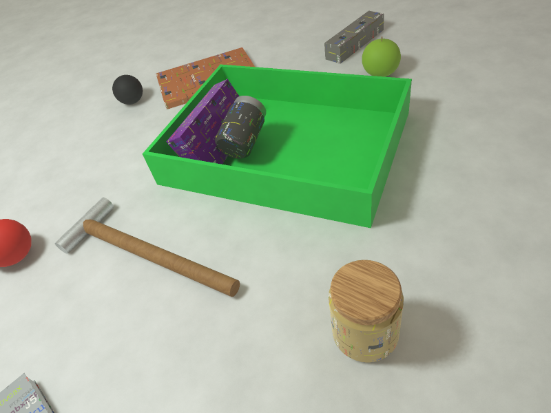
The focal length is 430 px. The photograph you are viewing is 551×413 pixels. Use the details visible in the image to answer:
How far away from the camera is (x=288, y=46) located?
3.570 ft

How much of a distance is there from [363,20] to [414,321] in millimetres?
771

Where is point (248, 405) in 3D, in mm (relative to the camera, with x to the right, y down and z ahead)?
(-32, 234, 504)

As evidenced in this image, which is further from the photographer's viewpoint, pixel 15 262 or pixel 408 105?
pixel 408 105

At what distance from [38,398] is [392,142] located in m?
0.62

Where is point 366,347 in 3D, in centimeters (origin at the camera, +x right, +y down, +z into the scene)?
(10.2, 15.8, 48.2)

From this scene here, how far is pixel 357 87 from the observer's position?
82.4cm

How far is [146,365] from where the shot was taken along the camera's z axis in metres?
0.56

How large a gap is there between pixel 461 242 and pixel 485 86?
0.41 meters

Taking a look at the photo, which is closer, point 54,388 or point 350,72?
point 54,388

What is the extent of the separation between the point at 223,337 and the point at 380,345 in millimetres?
206

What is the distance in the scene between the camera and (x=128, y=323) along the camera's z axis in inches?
23.76

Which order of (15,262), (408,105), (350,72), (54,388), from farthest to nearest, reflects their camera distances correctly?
(350,72), (408,105), (15,262), (54,388)

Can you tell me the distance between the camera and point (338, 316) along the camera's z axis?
0.47 metres

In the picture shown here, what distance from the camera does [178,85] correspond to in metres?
1.01

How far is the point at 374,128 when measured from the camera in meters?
0.81

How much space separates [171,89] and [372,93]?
1.535 ft

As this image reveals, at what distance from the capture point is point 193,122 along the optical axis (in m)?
0.74

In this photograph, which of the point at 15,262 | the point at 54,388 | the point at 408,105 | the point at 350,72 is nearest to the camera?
the point at 54,388

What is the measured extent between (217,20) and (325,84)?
0.58m

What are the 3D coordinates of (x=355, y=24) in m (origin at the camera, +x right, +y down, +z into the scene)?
(0.190, -0.435, 1.025)

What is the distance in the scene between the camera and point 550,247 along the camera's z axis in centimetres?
58.7

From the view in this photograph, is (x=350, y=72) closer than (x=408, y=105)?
No
